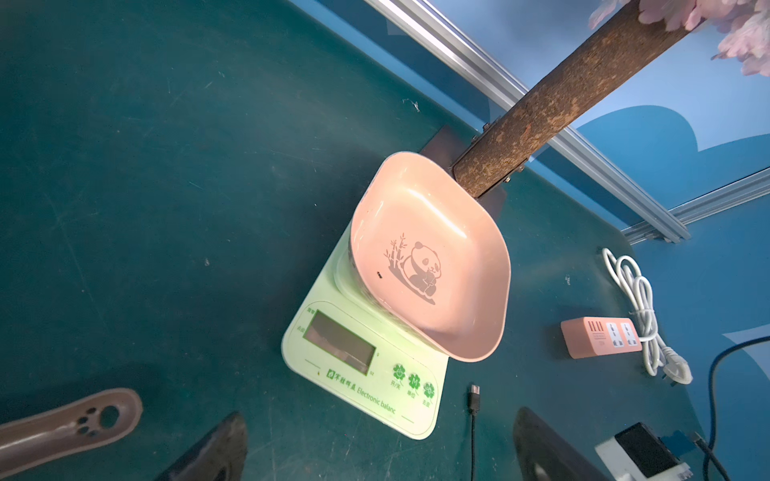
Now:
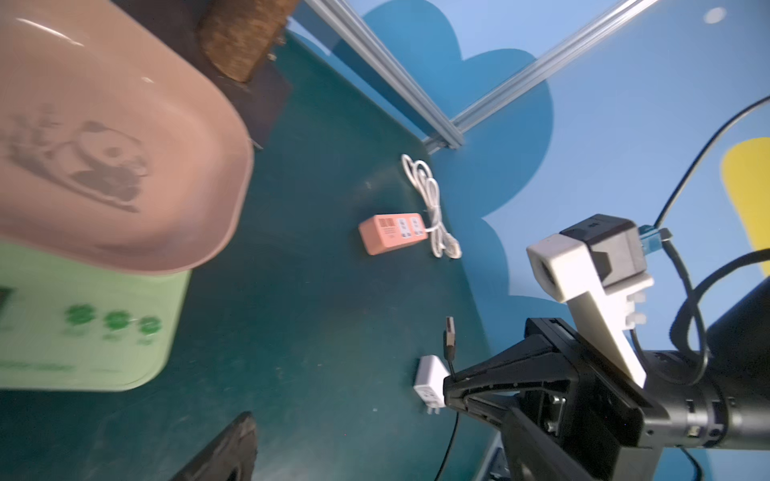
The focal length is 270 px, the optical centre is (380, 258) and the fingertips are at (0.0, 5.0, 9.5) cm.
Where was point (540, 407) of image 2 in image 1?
out of view
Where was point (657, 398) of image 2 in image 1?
out of view
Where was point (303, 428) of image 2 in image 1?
out of view
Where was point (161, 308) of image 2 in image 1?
[434, 378]
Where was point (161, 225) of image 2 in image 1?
[445, 315]
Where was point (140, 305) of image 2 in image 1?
[424, 373]
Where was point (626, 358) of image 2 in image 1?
out of view
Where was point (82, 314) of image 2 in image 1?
[399, 372]
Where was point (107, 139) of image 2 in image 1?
[423, 253]
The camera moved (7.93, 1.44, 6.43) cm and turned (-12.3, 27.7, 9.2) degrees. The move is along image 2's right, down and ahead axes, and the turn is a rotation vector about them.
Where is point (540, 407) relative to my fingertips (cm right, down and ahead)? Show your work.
Same point in image 1: out of view, so can't triangulate
Depth ≈ 17.0 cm
Right of the camera ≈ 10.1 cm
Down from the camera ≈ 8.7 cm
From the fingertips = (right, down, depth) − fingertips = (10.1, 8.7, 17.0) − (0.0, 5.0, 9.5) = (10.1, 3.7, 7.5) cm
Between the fingers? no
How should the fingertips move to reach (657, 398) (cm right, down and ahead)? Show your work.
Same point in image 1: out of view, so can't triangulate
Depth ≈ 15.3 cm
Right of the camera ≈ 15.8 cm
Down from the camera ≈ 7.4 cm
From the fingertips = (right, down, depth) − fingertips = (15.8, 7.4, 15.3) − (0.0, 5.0, 9.5) = (15.8, 2.4, 5.8) cm
Between the fingers? no
